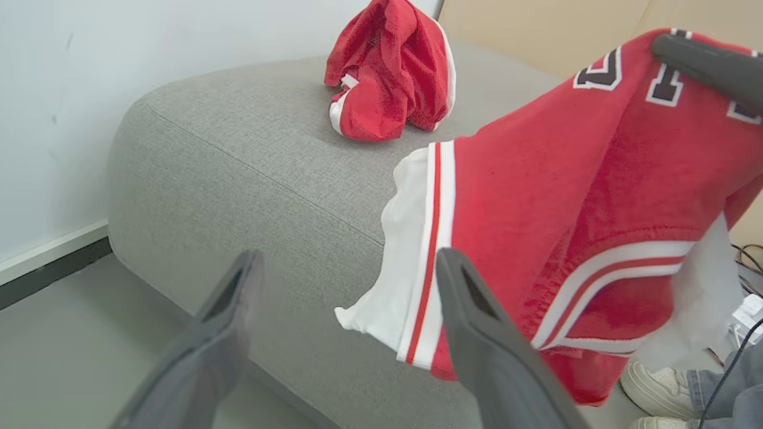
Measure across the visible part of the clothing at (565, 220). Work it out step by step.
Actual size ≈ 13.9 cm
Edge pixels: (453, 140), (674, 298)
Size in the image = √((674 - 453)² + (298 - 140)²) = 272 px
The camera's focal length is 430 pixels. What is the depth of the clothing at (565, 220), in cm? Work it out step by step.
Distance = focal length · actual size / size in the image = 430 · 13.9 / 272 = 22.0 cm
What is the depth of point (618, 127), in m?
0.205
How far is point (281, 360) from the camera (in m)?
0.489
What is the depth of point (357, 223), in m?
0.423
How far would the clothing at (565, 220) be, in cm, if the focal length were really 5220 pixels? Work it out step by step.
Distance = focal length · actual size / size in the image = 5220 · 13.9 / 272 = 266.8 cm
